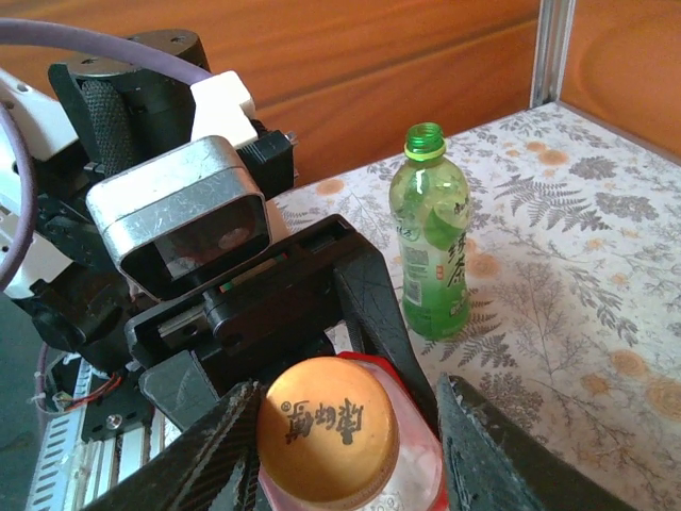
**Camera-relative depth: does the green bottle move closer or farther to get to the orange cap located at (328, 431)?**
Closer

**Determine whether the gripper fingers lie to the left or right of the green bottle in image coordinates.**
Left

**Which way does the orange cap located at (328, 431) have to go in the picture to reach the green bottle? Up or down?**
Up

